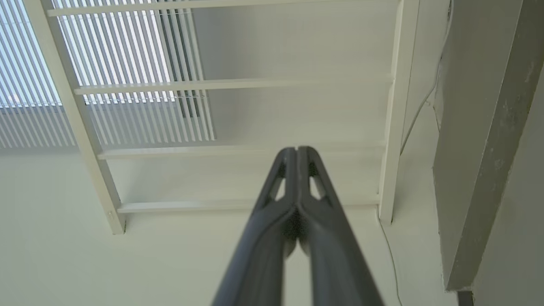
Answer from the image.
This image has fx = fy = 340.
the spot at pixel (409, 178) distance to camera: 106.9 cm.
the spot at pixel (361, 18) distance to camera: 97.0 cm.
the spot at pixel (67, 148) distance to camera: 123.1 cm.
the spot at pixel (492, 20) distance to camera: 67.3 cm.
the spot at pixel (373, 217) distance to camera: 105.0 cm.
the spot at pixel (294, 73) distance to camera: 107.2 cm.
